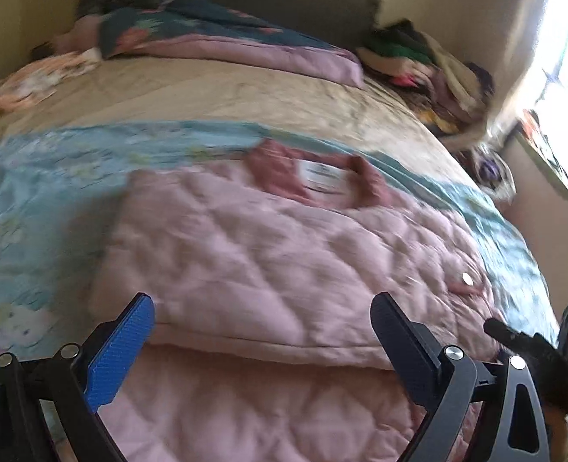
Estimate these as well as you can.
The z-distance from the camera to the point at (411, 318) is 23 centimetres.
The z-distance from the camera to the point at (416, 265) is 28 centimetres.
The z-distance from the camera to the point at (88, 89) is 53 centimetres.
